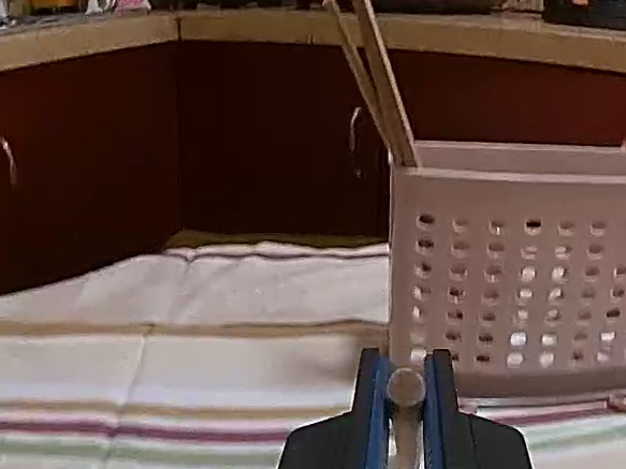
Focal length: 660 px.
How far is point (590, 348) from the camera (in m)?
0.38
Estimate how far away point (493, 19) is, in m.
0.88
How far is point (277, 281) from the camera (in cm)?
55.2
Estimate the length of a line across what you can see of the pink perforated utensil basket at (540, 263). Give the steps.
Physical span ~ 15.3 cm
Edges: (537, 397), (546, 145)
Span in the image = sqrt((546 - 537)**2 + (397 - 145)**2) = 252 px
